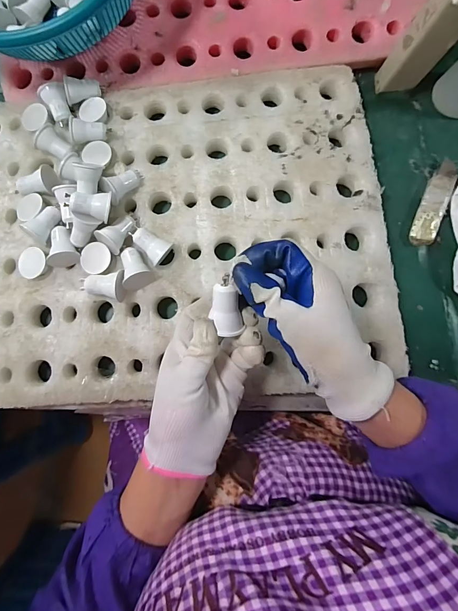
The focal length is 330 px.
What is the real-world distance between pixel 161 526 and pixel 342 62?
1.682ft

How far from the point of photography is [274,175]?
0.370 metres

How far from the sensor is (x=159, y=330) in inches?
14.26

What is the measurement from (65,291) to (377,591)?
0.344m

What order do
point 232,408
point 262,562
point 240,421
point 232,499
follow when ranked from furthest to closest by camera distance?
point 240,421 → point 232,499 → point 232,408 → point 262,562

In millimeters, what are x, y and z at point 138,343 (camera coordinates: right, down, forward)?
(-100, 37, 357)

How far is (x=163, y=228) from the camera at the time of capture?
0.363m

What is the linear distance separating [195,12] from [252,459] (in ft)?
1.652

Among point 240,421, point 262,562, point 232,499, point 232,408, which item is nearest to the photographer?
point 262,562

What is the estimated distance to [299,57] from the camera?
37.6 centimetres

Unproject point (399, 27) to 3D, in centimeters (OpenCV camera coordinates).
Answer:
(19.9, -33.1, 37.5)

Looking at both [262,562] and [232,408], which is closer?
[262,562]

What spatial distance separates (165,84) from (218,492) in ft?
1.469

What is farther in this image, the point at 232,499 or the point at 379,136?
the point at 379,136

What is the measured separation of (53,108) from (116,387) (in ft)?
1.087

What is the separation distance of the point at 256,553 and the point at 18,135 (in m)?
0.480

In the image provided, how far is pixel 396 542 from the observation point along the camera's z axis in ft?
0.846

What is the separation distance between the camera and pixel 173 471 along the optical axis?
0.285 m

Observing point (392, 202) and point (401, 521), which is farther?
point (392, 202)

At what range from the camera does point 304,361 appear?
26.5cm

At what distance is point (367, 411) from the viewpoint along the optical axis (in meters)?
0.265

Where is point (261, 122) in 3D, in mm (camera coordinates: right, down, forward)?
(37, -219, 371)

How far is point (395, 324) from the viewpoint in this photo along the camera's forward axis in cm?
37.9
